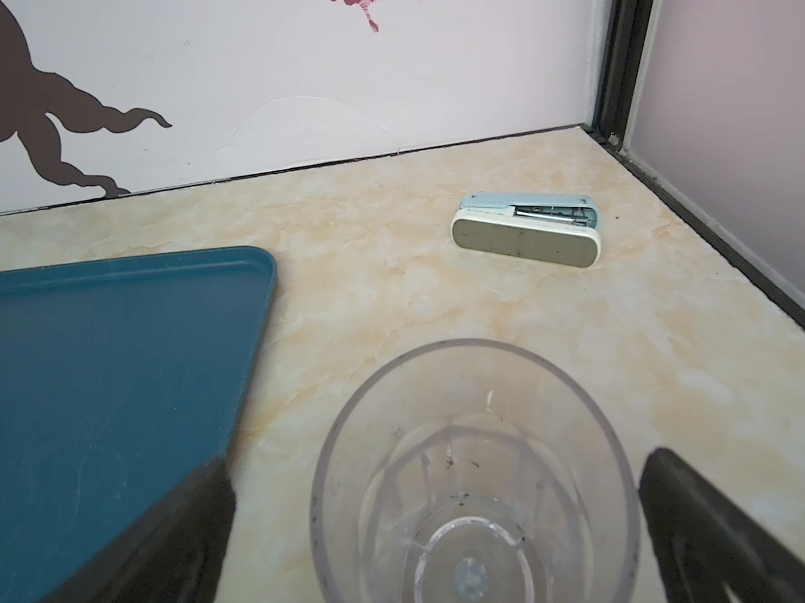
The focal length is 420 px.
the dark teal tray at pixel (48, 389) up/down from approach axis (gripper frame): down 0.099 meters
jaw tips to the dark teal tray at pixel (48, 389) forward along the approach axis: 0.123 meters
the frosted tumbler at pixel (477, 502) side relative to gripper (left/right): right
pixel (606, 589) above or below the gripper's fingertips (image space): below
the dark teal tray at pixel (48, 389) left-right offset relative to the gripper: left 0.234 meters
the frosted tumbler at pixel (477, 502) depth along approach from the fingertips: 0.060 meters
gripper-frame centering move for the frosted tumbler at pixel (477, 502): right 0.016 meters, down 0.098 meters
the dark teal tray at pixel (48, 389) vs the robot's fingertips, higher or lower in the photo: higher
